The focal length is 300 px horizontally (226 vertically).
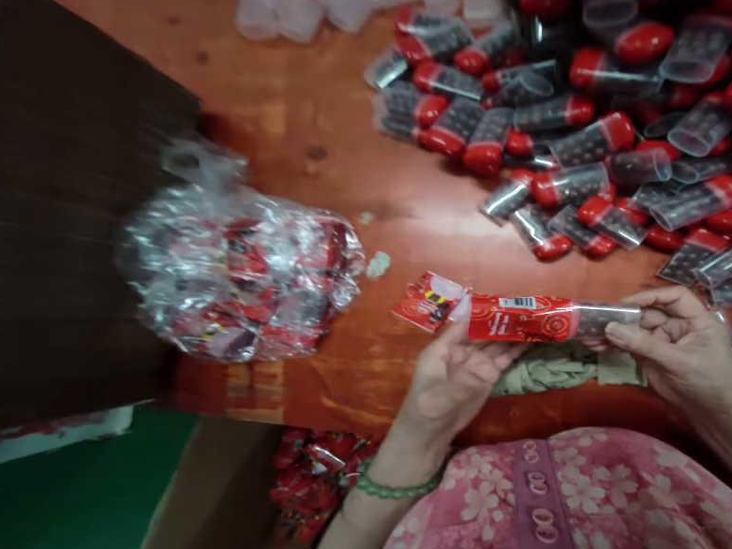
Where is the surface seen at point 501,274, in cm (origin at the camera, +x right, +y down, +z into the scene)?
(12.7, -0.3, 28.7)

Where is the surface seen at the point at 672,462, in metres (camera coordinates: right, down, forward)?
(0.201, 0.178, 0.132)

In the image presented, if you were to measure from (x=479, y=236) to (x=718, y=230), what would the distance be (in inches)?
8.73

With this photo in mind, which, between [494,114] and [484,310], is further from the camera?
[494,114]

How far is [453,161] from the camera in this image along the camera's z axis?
32.4cm

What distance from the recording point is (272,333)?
0.381 metres

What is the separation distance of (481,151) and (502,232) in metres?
0.096

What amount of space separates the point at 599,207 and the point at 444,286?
0.181m

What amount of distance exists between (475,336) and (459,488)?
0.158 metres

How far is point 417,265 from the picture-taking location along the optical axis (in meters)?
0.332

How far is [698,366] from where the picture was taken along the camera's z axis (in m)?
0.111

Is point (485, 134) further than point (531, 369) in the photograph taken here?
Yes

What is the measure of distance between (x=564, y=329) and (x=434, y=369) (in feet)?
0.322

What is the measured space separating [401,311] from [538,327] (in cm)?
17.6

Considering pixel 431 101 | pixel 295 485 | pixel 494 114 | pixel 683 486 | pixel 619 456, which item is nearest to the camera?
pixel 683 486

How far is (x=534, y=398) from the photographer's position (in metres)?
0.248

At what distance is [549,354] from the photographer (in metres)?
0.236

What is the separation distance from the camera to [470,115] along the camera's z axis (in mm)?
299

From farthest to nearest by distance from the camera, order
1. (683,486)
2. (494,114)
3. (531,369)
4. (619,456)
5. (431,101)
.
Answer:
(431,101) → (494,114) → (531,369) → (619,456) → (683,486)

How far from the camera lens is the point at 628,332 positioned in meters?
0.143

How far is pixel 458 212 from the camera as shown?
317mm

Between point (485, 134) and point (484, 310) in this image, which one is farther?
point (485, 134)

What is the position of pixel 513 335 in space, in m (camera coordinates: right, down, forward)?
(0.090, 0.052, 0.180)
